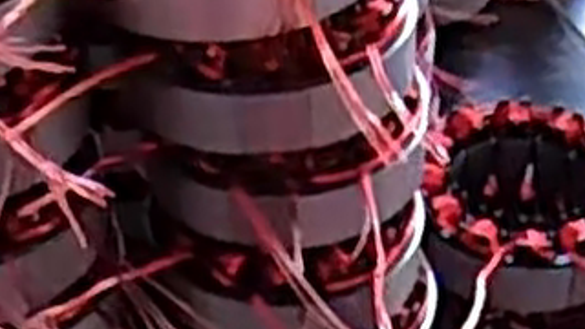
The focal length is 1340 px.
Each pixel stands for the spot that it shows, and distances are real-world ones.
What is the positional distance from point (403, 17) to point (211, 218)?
0.274 feet

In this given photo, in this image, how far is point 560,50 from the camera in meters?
0.694

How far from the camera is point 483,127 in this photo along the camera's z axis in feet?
1.711

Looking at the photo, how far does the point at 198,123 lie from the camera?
1.219 feet

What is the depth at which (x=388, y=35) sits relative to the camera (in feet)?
1.218

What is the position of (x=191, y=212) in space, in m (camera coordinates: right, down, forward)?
(-0.030, 0.014, 0.399)

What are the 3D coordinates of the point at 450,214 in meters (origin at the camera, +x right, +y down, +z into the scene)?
(0.056, 0.018, 0.482)

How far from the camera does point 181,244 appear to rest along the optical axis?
0.413m

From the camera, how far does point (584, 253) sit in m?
0.473

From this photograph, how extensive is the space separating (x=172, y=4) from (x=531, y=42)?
0.375 meters

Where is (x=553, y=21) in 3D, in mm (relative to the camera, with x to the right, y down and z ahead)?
(136, -75, 701)

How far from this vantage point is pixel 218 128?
0.372m

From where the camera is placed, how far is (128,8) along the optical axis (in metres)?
0.350

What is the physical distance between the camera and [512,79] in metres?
0.682
